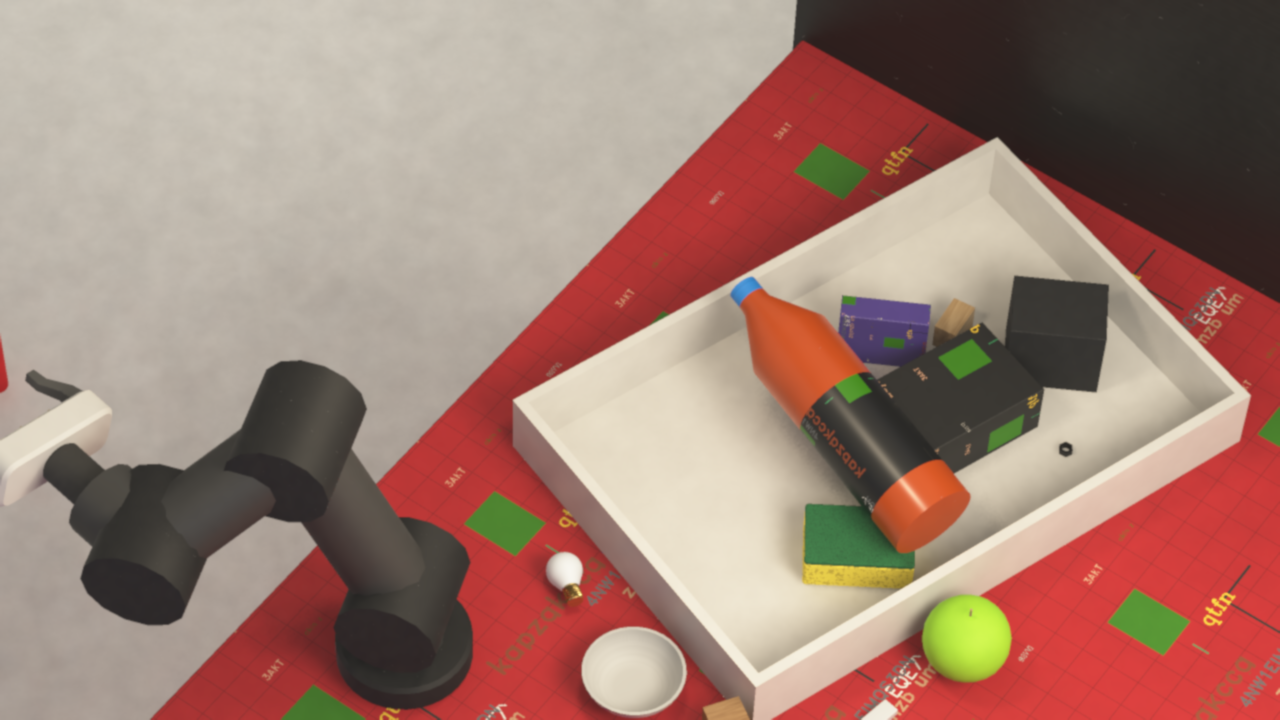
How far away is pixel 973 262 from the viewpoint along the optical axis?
161.74 inches

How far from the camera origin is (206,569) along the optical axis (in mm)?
4604

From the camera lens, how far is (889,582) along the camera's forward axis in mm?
3851

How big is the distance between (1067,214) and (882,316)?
23.5 cm

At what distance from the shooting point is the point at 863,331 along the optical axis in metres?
3.985

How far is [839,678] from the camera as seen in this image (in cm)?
380.0

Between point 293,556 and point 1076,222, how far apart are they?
3.534 feet

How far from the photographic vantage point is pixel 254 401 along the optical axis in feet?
11.720

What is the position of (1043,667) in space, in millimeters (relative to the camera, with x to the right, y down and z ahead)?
(384, 292, 3813)

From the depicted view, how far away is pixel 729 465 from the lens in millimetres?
3944

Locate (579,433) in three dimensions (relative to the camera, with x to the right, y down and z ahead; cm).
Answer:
(-6.0, 7.3, 396.4)

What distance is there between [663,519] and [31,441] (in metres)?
0.650

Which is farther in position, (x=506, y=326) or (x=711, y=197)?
(x=506, y=326)

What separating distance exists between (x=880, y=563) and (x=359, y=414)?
0.557 m

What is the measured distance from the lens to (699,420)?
3977 millimetres

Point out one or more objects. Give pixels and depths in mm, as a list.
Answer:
- bulb (566,576): 3828 mm
- box (884,329): 3978 mm

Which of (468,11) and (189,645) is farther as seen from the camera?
(468,11)

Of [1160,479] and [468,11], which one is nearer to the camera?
[1160,479]
